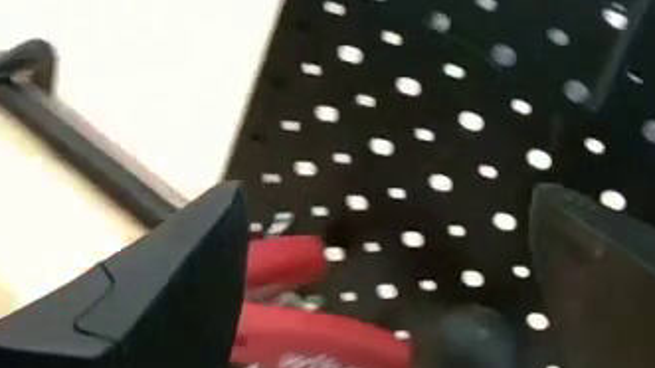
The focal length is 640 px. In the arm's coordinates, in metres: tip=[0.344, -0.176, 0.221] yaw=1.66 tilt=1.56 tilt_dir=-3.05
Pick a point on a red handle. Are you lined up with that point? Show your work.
Red handle: at (329, 351)
Spot straight below the gripper: below the image
Error right in the image ≈ 0.014 m
Error up in the image ≈ 0.066 m
Image right, in the arm's axes = (cos(yaw), sin(yaw)) = (cos(1.66), sin(1.66)) = (-0.089, 0.996)
Image up, in the arm's axes = (-sin(yaw), cos(yaw)) = (-0.996, -0.089)
Move = error right × image right + error up × image up = 0.014 × (-0.089, 0.996) + 0.066 × (-0.996, -0.089) = (-0.067, 0.008) m
Target = tip + move = (0.344, -0.176) + (-0.067, 0.008) = (0.277, -0.168) m
Length of the move = √((-0.067)² + 0.008²) = 0.067 m
Lined up (within 0.02 m)? 0.067 ≥ 0.02, so no
